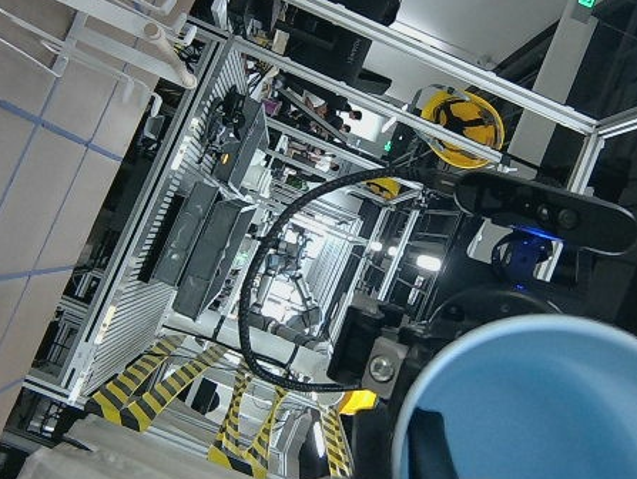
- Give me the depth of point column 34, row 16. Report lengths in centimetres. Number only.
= 77.3
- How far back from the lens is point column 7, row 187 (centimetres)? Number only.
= 91.0
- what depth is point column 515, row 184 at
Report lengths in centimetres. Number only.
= 31.6
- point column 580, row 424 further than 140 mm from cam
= yep
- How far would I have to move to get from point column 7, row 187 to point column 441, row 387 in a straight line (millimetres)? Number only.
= 860
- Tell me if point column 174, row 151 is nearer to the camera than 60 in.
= nope
